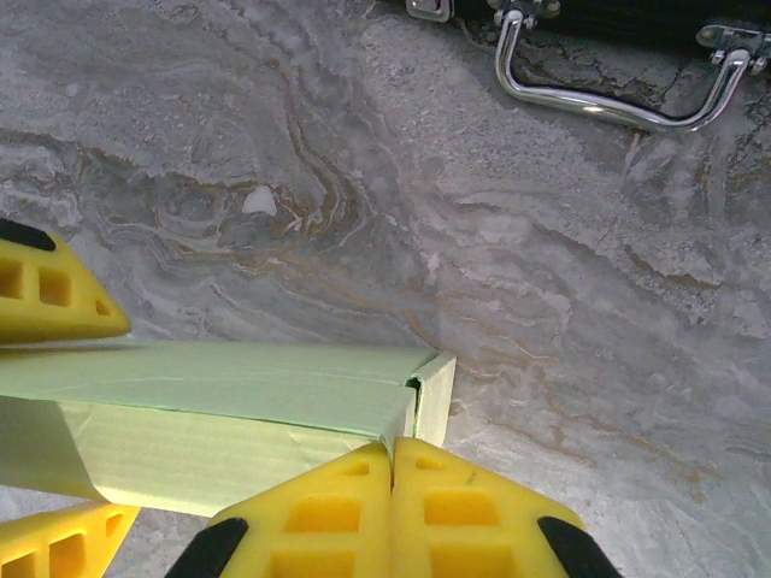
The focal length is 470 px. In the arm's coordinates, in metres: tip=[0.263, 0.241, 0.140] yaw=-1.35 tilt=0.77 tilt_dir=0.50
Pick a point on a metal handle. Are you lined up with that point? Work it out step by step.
Metal handle: pixel (614, 102)
Going straight down, the gripper lands at: (463, 447)
Offset right in the picture ≈ 0.081 m
Offset up in the picture ≈ 0.152 m
Picture right, in the arm's axes = (cos(yaw), sin(yaw)) = (cos(-1.35), sin(-1.35)) = (0.219, -0.976)
Picture up, in the arm's axes = (-sin(yaw), cos(yaw)) = (0.976, 0.219)
Move = offset right × picture right + offset up × picture up = 0.081 × (0.219, -0.976) + 0.152 × (0.976, 0.219) = (0.166, -0.046) m
New position = tip + move = (0.263, 0.241) + (0.166, -0.046) = (0.429, 0.195) m
Length of the move = √(0.166² + (-0.046)²) = 0.172 m
Lined up (within 0.02 m)? 0.172 ≥ 0.02, so no
